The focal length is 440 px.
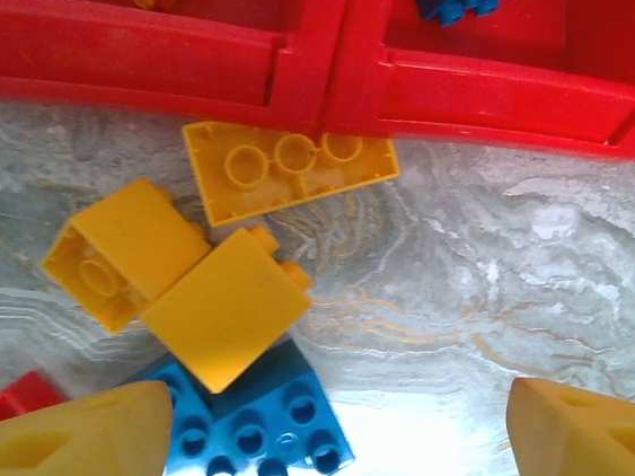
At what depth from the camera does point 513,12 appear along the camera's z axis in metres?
0.177

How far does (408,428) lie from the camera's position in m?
0.174

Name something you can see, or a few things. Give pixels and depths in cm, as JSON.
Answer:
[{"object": "blue brick", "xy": [275, 417], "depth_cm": 13.3}]

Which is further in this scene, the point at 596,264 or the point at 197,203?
the point at 596,264

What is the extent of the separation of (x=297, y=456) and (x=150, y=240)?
3.04 inches

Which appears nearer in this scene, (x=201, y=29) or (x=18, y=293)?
(x=201, y=29)

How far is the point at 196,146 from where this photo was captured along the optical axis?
135 mm

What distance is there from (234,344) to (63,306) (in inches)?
2.50

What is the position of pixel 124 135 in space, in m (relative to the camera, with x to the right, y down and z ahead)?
(-0.065, -0.035, 0.151)

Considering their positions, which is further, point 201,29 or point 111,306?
point 111,306

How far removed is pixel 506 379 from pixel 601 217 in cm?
8.4

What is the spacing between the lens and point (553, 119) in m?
0.138

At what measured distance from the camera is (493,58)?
0.575 feet

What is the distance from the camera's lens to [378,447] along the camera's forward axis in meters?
0.171

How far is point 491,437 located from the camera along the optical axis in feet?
0.596

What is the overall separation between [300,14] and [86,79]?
0.190 feet

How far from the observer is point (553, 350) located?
187mm

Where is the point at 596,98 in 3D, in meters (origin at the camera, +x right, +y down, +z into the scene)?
(0.086, -0.043, 0.133)
